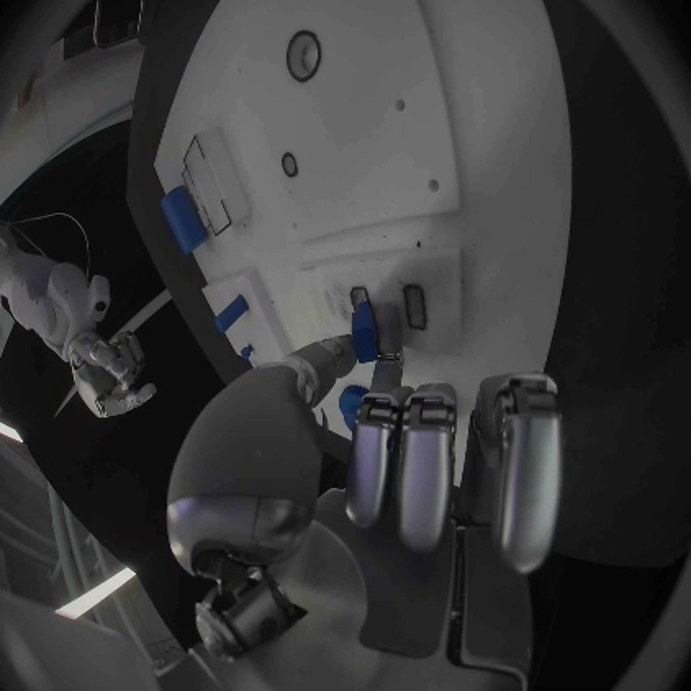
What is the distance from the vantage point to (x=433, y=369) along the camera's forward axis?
14.9 centimetres

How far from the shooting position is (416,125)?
0.236 feet

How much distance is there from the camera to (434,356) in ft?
0.467

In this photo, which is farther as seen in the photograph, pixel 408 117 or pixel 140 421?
pixel 140 421

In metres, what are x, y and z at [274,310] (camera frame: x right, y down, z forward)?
(-0.074, -0.030, 0.228)

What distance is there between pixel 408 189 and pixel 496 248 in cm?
4.5

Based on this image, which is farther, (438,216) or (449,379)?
(449,379)

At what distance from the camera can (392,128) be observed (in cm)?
7.8

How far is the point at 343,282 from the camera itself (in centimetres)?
14.3

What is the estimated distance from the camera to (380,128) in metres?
0.080

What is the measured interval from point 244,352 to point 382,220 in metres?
0.241

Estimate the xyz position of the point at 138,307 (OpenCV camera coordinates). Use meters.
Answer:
(-1.303, -0.220, 1.051)

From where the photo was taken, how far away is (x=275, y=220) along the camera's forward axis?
15.6 cm

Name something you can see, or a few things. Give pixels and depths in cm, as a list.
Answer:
- board (483, 167): 7.2 cm

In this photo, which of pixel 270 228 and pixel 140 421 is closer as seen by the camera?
pixel 270 228

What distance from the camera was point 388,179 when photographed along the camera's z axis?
0.091 metres

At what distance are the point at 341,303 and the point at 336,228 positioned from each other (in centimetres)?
4.5

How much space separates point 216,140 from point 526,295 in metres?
0.218
